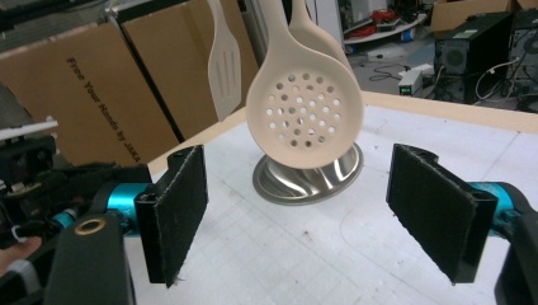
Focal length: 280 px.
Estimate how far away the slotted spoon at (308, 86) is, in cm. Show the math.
True span ≈ 10.1 cm
Endpoints: (254, 80), (360, 93)
Span in the image = √((360 - 254)² + (93 - 80)²) = 107 px
Depth = focal length × true span / span in the image = 280 × 10.1 / 107 = 26.4 cm
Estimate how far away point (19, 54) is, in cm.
136.5
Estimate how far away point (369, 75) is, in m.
2.156
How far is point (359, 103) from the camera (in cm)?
25.5
